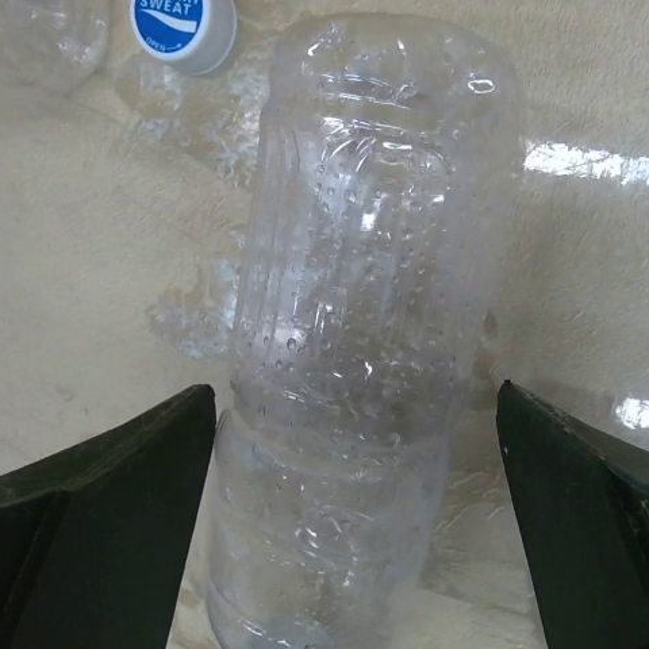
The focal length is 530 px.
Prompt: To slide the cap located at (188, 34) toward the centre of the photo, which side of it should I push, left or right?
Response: left

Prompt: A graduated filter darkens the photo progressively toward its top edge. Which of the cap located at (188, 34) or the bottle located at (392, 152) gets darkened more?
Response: the cap

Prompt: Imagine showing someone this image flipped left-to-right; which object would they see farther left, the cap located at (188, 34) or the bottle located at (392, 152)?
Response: the bottle

